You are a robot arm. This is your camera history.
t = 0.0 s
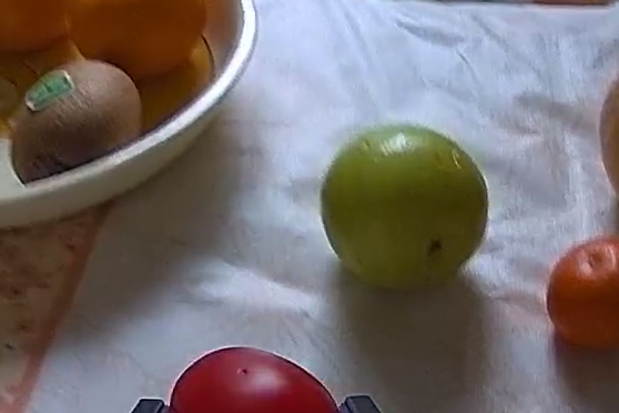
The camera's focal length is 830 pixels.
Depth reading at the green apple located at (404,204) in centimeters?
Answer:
25.1
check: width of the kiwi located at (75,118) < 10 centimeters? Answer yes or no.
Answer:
Yes.
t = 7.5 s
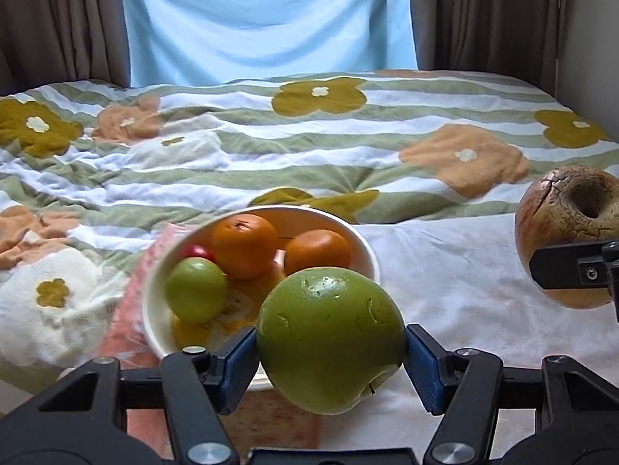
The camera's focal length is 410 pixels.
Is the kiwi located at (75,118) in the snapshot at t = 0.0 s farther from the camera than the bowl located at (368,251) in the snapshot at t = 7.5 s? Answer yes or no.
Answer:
No.
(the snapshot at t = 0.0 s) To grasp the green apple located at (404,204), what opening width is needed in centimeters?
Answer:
5.4
